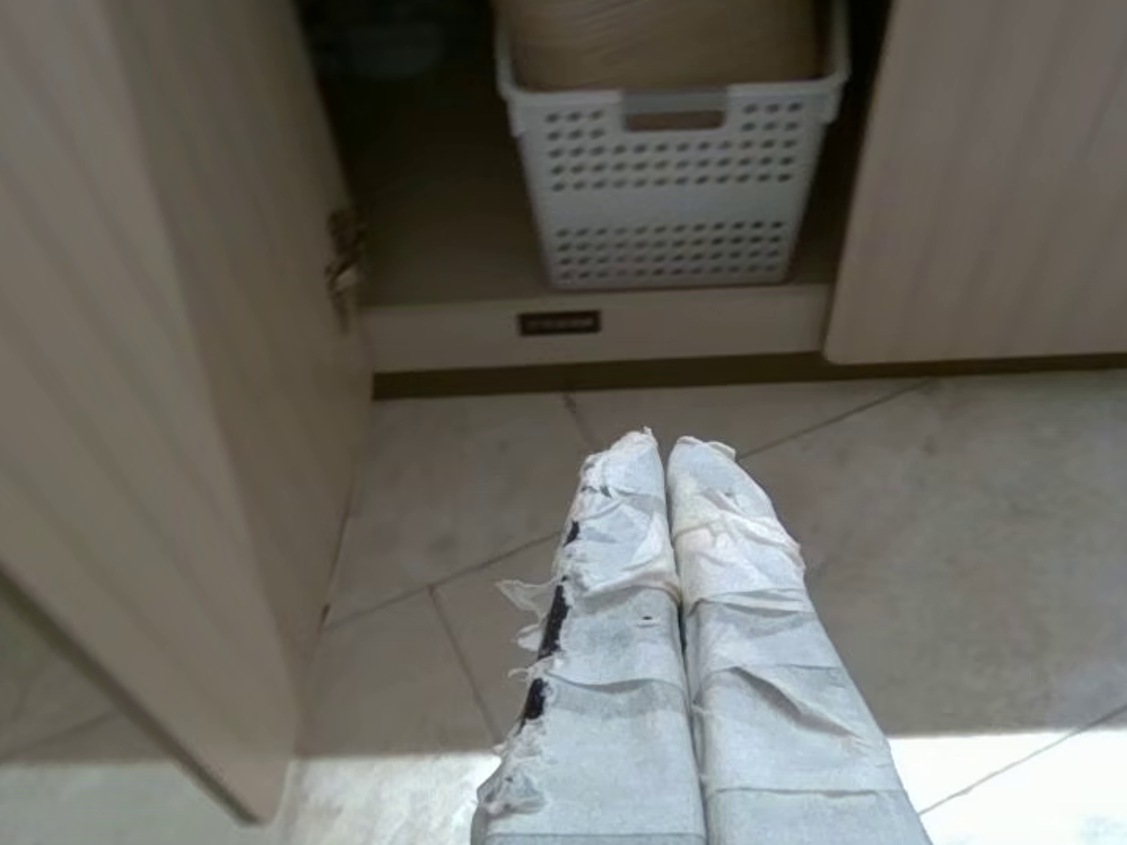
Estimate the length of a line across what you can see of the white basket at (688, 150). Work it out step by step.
True size ≈ 23.7 cm
Opposite edges: (526, 174), (824, 131)
Apparent size = sqrt((824 - 526)^2 + (174 - 131)^2) = 301 px
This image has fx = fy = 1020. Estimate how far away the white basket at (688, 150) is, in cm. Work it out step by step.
Distance from the camera = focal length * true size / apparent size = 1020 * 23.7 / 301 = 80.3 cm
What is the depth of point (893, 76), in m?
0.668
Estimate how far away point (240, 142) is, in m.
0.630
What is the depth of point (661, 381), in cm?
96.2
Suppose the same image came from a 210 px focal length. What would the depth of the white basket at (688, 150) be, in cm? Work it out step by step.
Distance from the camera = focal length * true size / apparent size = 210 * 23.7 / 301 = 16.5 cm
